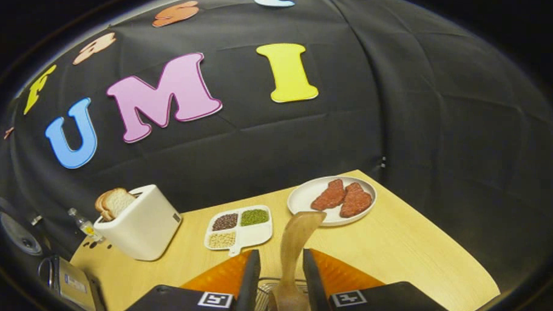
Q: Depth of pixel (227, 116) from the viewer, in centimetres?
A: 50.7
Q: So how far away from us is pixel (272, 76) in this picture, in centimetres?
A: 50.1
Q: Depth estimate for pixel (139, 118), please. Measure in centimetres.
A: 44.4
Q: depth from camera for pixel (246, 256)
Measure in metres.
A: 0.118
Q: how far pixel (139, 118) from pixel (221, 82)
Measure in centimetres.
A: 29.1
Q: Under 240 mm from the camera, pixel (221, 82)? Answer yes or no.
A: no
